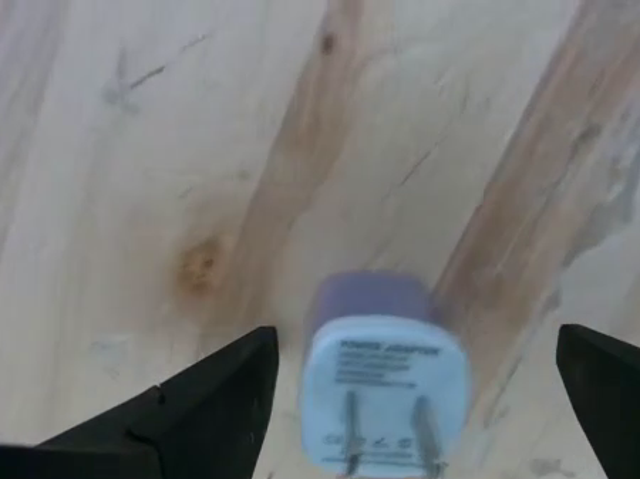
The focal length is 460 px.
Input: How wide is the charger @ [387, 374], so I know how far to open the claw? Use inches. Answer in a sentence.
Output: To fit around the charger @ [387, 374], the fingers should spread 1.1 in.
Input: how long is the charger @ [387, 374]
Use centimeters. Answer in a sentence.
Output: A ruler laid along the charger @ [387, 374] would read about 4.3 cm.
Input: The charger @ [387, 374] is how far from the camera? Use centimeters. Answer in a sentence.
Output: In camera coordinates, the charger @ [387, 374] has a depth of 7.7 cm.
